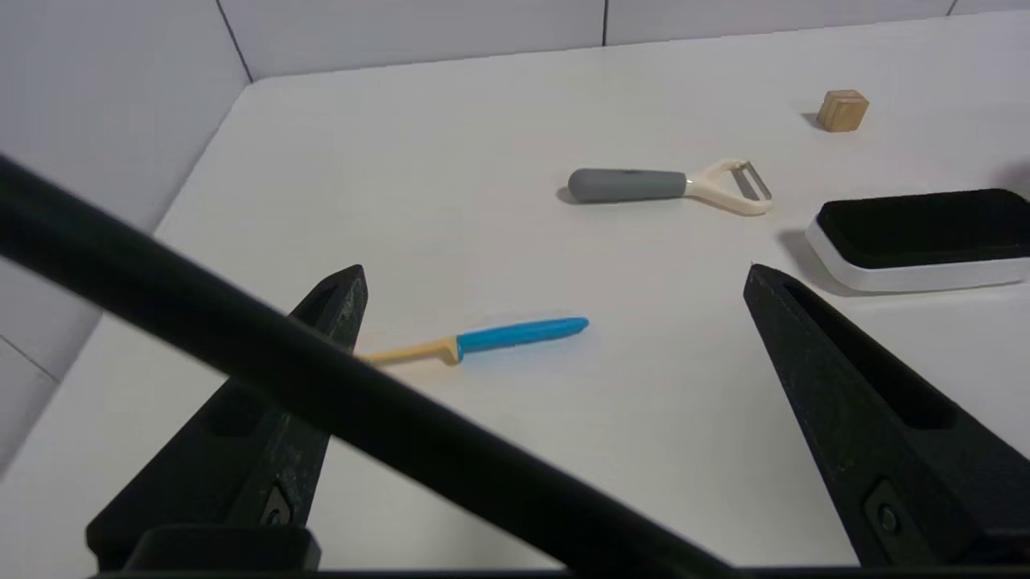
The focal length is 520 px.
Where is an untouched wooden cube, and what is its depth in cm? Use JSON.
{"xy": [846, 105], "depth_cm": 41.8}
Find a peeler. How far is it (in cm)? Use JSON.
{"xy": [599, 186], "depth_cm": 37.4}
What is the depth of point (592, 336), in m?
0.301
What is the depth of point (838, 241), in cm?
30.4
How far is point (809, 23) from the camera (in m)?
0.585
